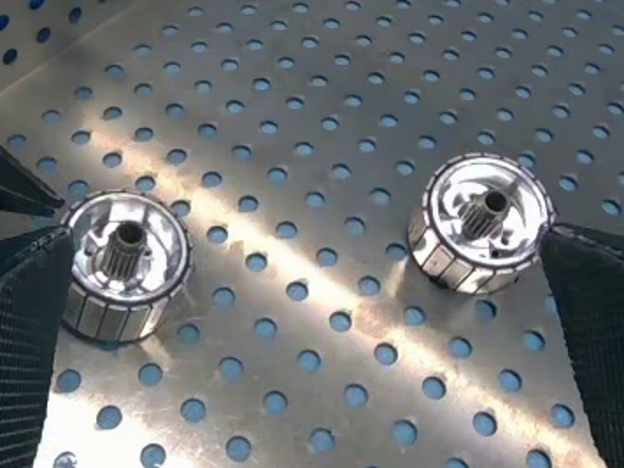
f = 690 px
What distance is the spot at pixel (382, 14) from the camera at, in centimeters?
Roughly 30.8 cm.
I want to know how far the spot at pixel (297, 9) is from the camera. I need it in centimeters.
Roughly 30.3 cm.
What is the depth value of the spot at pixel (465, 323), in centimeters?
Roughly 22.7 cm.
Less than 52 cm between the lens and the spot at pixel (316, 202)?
Yes.
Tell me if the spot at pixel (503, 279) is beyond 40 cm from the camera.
No.
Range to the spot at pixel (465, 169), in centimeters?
Roughly 22.4 cm.
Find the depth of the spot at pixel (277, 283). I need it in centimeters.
Roughly 22.4 cm.
